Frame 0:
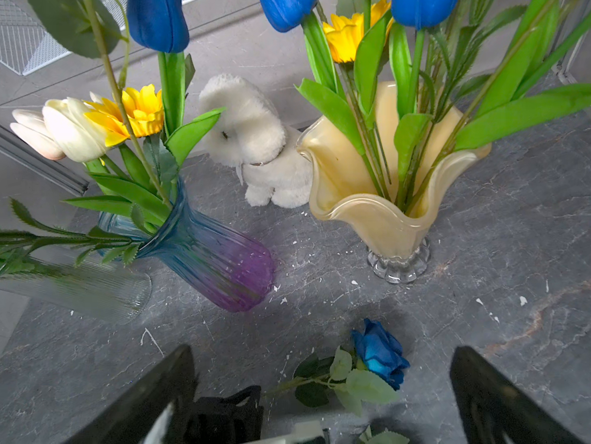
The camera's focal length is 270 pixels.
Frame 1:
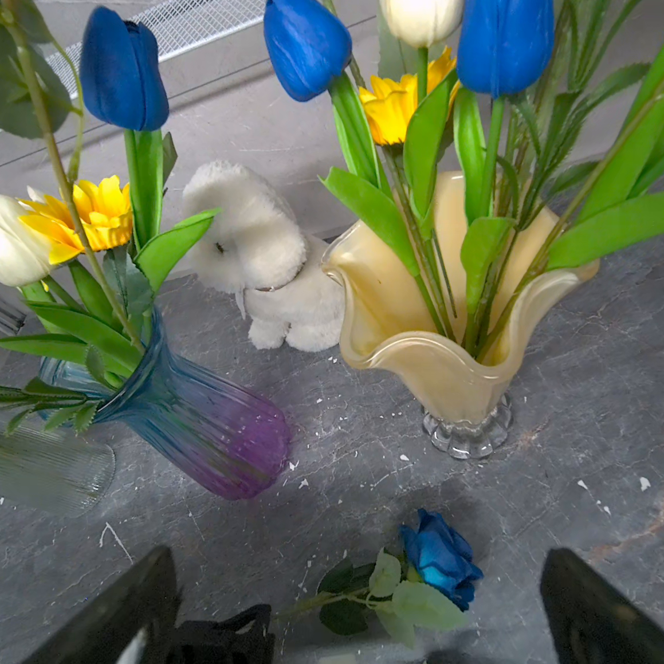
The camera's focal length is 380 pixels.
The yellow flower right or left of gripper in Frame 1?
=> left
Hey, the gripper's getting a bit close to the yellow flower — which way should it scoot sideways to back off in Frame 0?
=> right
